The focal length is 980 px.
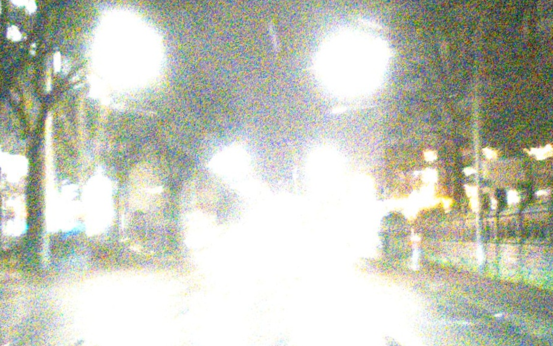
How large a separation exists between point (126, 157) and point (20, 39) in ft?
65.6

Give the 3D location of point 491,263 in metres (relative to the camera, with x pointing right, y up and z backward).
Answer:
(7.66, -3.06, -34.35)

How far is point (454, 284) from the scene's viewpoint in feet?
89.7

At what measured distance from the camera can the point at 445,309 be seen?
65.7 ft

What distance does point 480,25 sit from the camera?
3519 cm

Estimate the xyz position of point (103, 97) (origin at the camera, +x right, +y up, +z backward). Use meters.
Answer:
(-6.93, 2.85, -39.92)

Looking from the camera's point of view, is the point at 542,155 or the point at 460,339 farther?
the point at 542,155

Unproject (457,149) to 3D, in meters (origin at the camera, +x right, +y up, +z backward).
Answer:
(11.58, 1.47, -62.14)

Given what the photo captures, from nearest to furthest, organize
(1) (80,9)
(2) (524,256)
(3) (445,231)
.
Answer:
(1) (80,9) → (2) (524,256) → (3) (445,231)

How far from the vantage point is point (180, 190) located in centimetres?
7025

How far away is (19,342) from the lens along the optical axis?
13.8 m

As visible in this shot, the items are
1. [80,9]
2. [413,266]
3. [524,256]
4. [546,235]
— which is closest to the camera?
[80,9]

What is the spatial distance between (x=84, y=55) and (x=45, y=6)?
7.82 metres

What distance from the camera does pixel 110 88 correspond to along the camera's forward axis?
39.5 m

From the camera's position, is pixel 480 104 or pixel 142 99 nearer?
pixel 480 104

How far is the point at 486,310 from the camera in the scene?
782 inches

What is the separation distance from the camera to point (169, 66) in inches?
1561

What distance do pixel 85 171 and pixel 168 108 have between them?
7745mm

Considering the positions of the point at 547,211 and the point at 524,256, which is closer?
the point at 547,211

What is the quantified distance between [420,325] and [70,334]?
560cm

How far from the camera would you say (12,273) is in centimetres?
3377

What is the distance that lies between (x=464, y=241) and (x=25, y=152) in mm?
18246

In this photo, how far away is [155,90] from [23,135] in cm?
613
